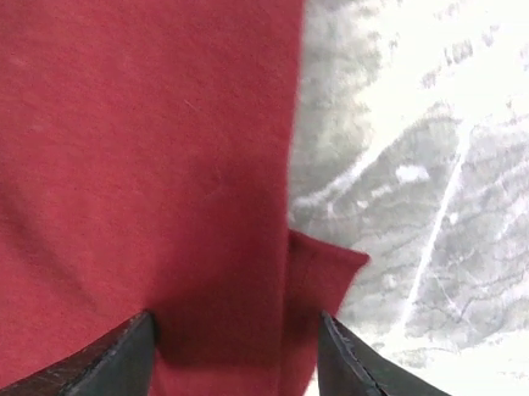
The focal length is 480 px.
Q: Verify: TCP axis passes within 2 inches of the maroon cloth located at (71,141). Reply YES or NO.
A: NO
